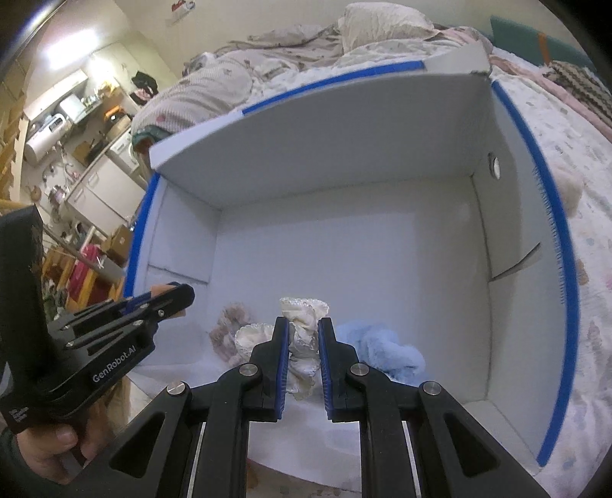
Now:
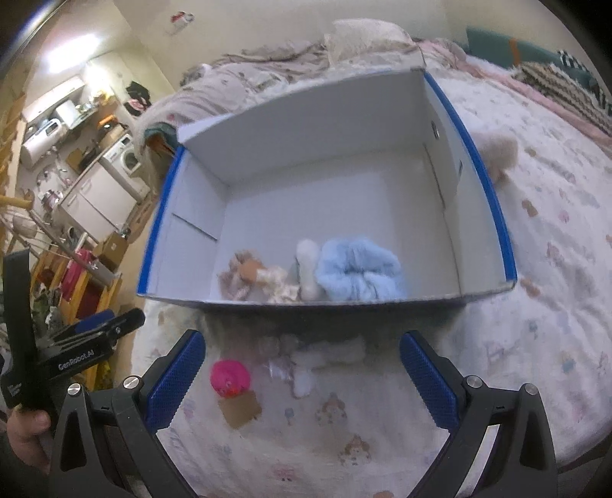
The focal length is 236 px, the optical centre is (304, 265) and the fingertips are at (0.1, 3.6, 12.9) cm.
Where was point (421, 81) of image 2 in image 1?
[487, 93]
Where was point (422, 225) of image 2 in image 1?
[460, 299]
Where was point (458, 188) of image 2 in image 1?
[520, 270]
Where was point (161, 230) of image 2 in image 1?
[136, 283]
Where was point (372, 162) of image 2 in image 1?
[404, 197]
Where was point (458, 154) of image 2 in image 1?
[536, 223]
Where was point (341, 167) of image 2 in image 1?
[360, 199]
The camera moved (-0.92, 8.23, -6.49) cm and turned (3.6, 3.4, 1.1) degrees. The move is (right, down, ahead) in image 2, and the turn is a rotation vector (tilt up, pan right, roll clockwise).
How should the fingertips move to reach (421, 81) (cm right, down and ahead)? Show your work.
Same point in image 1: (487, 93)
Lens distortion: too large to triangulate
Depth ≈ 17.0 cm
Right of the camera ≈ 12.6 cm
Down from the camera ≈ -19.7 cm
From the fingertips = (right, down, depth) - fingertips = (12.6, -19.7, 17.0) - (0.1, 3.6, 12.9) = (12.5, -23.3, 4.1) cm
Would the fingertips close on that exact spot? no
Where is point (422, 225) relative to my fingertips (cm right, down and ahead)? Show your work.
Same point in image 1: (460, 299)
Lens distortion: too large to triangulate
Depth ≈ 23.8 cm
Right of the camera ≈ 13.3 cm
Down from the camera ≈ -4.5 cm
From the fingertips = (right, down, depth) - fingertips = (13.3, -4.5, 23.8) - (0.1, 3.6, 12.9) = (13.2, -8.1, 10.9) cm
Would the fingertips close on that exact spot? no
